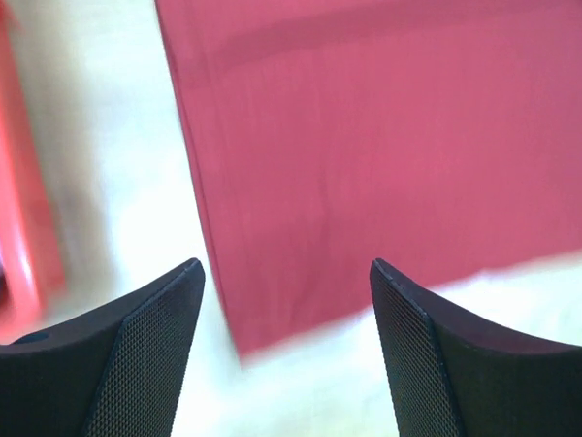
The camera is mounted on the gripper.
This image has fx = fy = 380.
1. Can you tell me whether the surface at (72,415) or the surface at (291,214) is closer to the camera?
surface at (72,415)
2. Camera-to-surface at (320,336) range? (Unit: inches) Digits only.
12.1
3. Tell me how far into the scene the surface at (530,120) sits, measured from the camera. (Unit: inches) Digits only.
13.2
